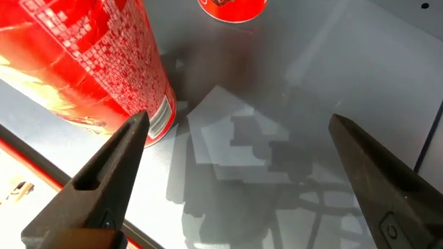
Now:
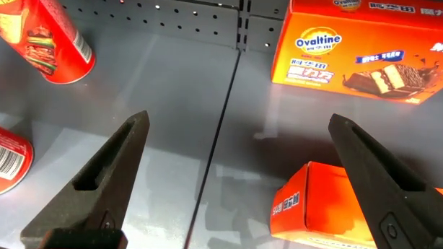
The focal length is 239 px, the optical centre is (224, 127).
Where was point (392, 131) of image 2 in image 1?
out of view
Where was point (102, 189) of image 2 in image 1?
on the gripper
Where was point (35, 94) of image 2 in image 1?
[185, 24]
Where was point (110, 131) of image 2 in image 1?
[274, 111]
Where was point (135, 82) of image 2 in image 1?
[315, 52]
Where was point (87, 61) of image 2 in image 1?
[265, 0]
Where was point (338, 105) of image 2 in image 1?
out of view
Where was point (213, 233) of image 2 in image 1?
out of view
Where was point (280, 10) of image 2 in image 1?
out of view
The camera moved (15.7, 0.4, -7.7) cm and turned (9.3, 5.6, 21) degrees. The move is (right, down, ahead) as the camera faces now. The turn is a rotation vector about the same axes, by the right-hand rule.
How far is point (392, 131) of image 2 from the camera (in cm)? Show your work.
In image 1: out of view, so can't triangulate
Depth by eye ~ 28.5 cm
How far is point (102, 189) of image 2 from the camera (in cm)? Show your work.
In image 1: it moves with the camera, so can't triangulate
Depth by eye ~ 7.6 cm
